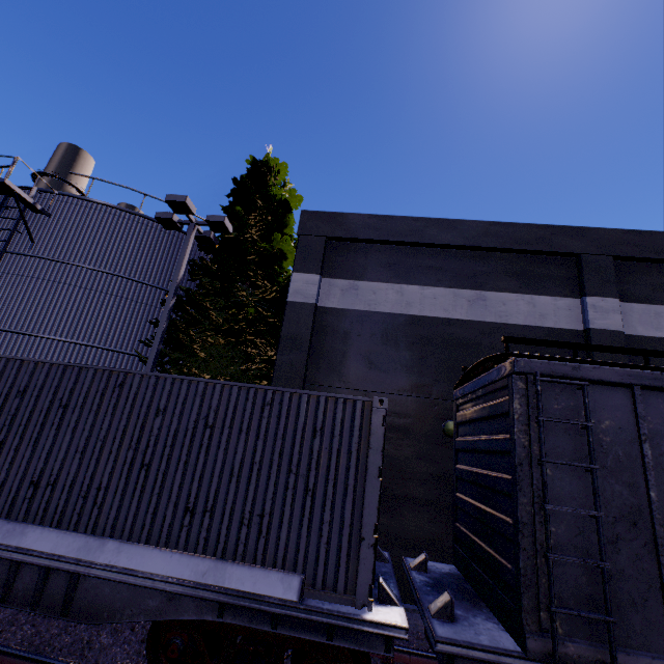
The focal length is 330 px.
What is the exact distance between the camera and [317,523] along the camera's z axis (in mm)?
4574

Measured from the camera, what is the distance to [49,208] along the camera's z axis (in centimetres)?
1371

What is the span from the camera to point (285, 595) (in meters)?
4.17

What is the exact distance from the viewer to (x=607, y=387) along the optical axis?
4.47 meters

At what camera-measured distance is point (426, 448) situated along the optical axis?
9125 mm

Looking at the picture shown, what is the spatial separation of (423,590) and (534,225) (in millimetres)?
10712

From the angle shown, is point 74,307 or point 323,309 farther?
point 74,307

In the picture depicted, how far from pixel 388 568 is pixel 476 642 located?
7.08 ft

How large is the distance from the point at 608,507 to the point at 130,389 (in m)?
6.87

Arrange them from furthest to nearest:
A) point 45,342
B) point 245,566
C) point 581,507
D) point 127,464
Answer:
1. point 45,342
2. point 127,464
3. point 245,566
4. point 581,507

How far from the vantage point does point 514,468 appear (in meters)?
4.29

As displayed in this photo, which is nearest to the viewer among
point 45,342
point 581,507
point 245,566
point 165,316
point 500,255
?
point 581,507

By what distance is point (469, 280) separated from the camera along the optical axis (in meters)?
10.6

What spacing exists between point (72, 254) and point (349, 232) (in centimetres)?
1144

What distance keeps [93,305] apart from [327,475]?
13.2 meters

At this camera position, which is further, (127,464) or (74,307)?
(74,307)

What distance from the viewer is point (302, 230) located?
11.4 m

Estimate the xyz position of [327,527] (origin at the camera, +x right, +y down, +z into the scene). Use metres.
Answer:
(-0.06, 2.66, 4.52)

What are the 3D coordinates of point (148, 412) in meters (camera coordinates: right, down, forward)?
(-2.90, 1.28, 5.27)

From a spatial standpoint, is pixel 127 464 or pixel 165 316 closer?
pixel 127 464

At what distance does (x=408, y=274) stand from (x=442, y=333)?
2239 mm

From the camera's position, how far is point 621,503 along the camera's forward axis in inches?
159

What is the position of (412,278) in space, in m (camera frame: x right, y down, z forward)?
(2.61, -1.74, 10.80)
